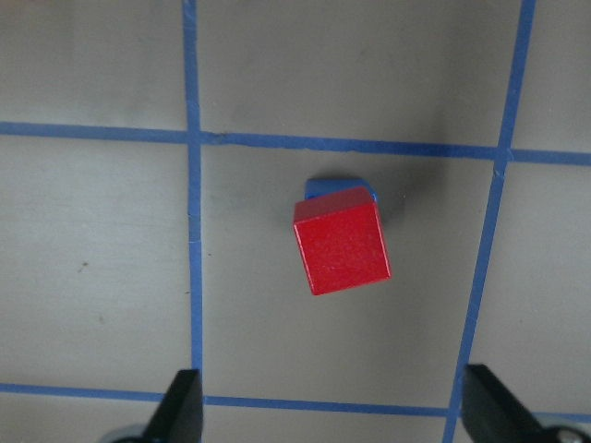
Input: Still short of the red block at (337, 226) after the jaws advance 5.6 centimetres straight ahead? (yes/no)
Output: Yes.
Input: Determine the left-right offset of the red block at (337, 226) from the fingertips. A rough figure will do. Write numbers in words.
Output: Right one centimetre.
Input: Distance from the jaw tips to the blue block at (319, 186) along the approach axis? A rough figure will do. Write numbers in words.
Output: Seventeen centimetres.
